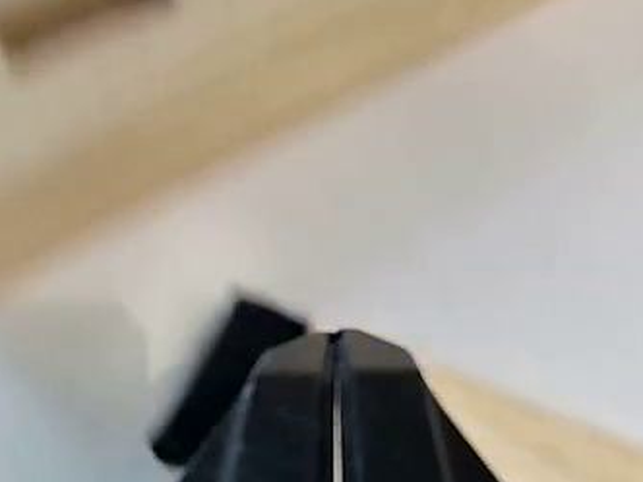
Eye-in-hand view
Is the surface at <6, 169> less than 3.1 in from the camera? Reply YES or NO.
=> NO
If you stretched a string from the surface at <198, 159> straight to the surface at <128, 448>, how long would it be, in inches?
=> 2.6 in
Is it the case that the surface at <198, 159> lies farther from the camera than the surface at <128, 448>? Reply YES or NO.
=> YES
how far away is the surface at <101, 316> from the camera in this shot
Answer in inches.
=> 5.0 in
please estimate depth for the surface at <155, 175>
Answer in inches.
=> 5.3 in
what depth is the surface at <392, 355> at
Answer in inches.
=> 3.1 in
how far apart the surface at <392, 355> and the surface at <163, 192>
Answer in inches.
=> 3.2 in
